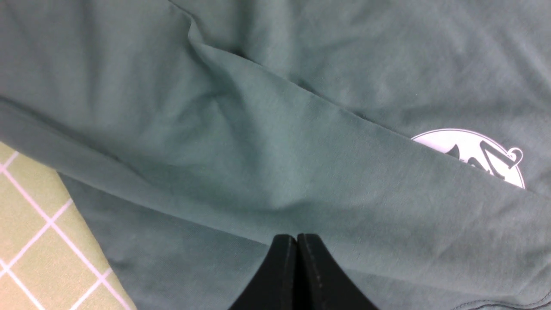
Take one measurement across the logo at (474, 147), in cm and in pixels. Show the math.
Physical size ≈ 1.9 cm
Edge pixels: (468, 163), (481, 134)
Size in pixels = √((481 - 468)² + (163 - 134)²) = 32 px
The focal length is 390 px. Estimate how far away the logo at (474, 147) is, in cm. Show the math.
Depth = focal length · physical size / size in pixels = 390 · 1.9 / 32 = 23.2 cm
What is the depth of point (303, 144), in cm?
23.1
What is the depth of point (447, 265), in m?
0.22
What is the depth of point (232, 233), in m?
0.23
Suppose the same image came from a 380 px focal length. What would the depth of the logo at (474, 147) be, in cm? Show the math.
Depth = focal length · physical size / size in pixels = 380 · 1.9 / 32 = 22.6 cm
